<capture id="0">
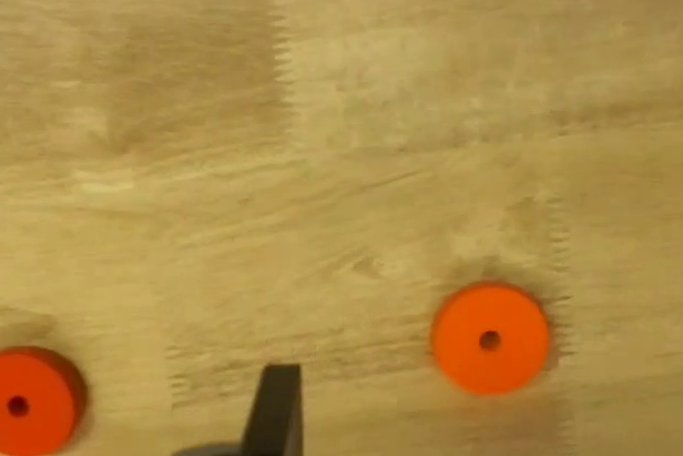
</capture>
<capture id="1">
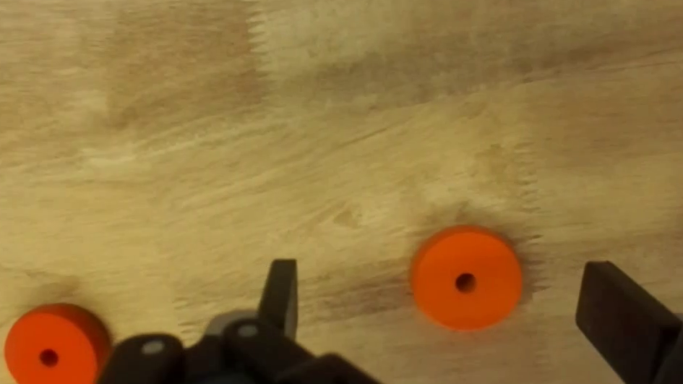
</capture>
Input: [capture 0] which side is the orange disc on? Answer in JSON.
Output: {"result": "right"}
